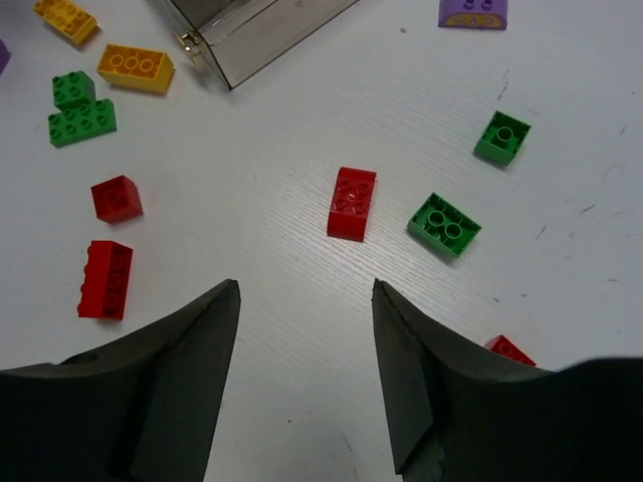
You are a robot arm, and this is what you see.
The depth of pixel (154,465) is 78mm.
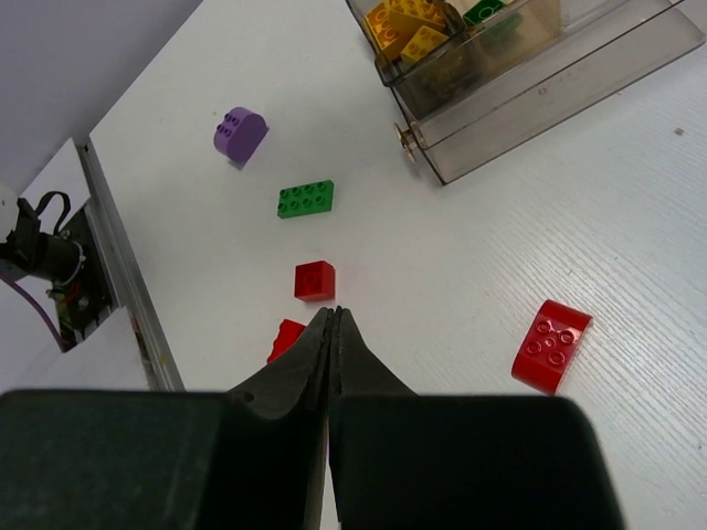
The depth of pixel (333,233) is 435mm.
